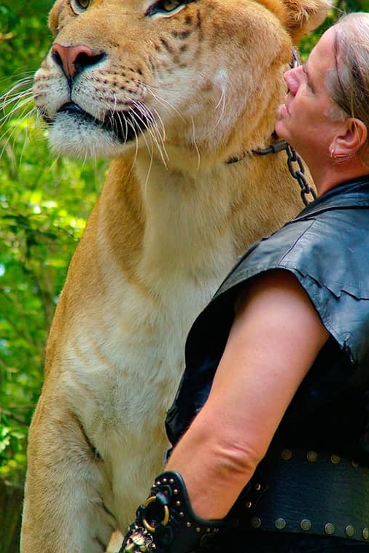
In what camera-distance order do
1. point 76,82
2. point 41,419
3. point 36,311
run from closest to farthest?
1. point 76,82
2. point 41,419
3. point 36,311

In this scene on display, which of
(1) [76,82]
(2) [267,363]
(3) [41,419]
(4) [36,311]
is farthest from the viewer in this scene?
(4) [36,311]

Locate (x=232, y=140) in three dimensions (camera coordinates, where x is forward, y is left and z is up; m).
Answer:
(6.60, -0.16, 0.46)

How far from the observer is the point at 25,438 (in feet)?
36.6

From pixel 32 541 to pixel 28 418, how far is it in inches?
203

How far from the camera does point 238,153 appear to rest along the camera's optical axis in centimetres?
670

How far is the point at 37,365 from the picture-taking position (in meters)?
16.3

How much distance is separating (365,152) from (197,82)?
65.0 inches

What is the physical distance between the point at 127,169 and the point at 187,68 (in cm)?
101

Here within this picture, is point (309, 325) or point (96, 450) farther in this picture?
point (96, 450)

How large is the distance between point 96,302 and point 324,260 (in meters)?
2.81

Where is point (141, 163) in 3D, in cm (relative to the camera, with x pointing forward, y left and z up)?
(682, 15, 40)

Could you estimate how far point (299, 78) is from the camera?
5221 mm

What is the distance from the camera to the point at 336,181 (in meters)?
4.94

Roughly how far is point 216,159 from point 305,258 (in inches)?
93.6

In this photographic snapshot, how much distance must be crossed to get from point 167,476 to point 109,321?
2.68 metres

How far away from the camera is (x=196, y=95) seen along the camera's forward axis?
639cm

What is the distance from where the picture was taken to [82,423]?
679cm

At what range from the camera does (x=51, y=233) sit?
1149cm

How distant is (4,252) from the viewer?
15710 millimetres

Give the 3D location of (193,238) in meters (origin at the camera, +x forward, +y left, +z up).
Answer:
(6.70, -0.03, 0.13)

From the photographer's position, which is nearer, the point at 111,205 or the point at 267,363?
the point at 267,363

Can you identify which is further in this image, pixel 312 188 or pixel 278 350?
pixel 312 188
